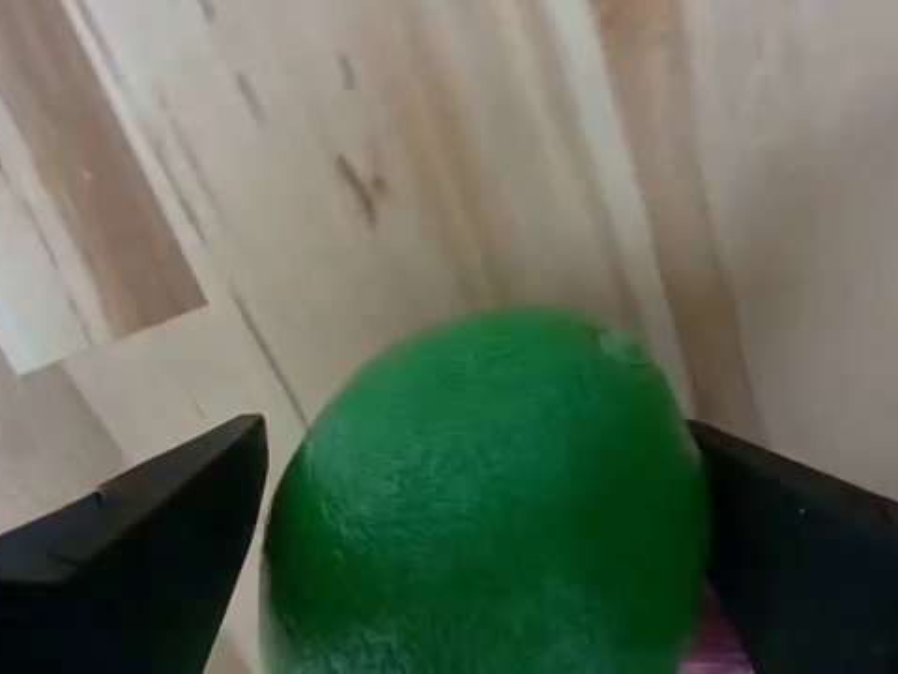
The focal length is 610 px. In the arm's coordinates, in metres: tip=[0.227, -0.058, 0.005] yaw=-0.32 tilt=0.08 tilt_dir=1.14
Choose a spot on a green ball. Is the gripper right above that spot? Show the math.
Green ball: pixel (485, 543)
Spot straight below the gripper: (480, 447)
Gap right in the image ≈ -0.002 m
Gap up in the image ≈ 0.003 m
Image right, in the arm's axes = (cos(yaw), sin(yaw)) = (cos(-0.32), sin(-0.32)) = (0.949, -0.315)
Image up, in the arm's axes = (-sin(yaw), cos(yaw)) = (0.315, 0.949)
Move = gap right × image right + gap up × image up = -0.002 × (0.949, -0.315) + 0.003 × (0.315, 0.949) = (-0.001, 0.003) m
Goal = tip + move = (0.227, -0.058) + (-0.001, 0.003) = (0.226, -0.055) m
Distance to move = √((-0.001)² + 0.003²) = 0.003 m
Lined up (within 0.02 m)? 0.003 < 0.02, so yes
